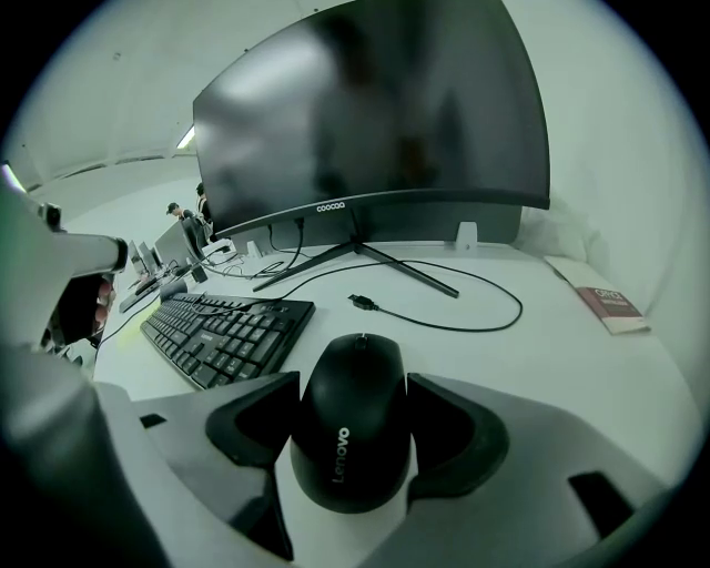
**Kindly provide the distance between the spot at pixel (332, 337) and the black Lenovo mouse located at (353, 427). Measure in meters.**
0.098 m

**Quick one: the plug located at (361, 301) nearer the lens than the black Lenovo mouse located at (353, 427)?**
Nope

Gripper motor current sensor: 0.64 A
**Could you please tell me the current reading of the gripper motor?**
0.64 A

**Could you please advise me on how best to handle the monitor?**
Support it by its frame and stand with a steady grip, and avoid pressing on the screen.

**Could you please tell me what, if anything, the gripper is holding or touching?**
The gripper has a black Lenovo computer mouse between its jaws.

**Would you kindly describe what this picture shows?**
A gripper works at a white desk with a curved monitor, a black keyboard, a computer mouse, a loose USB cable and a booklet, while people and more desk equipment appear in the background.

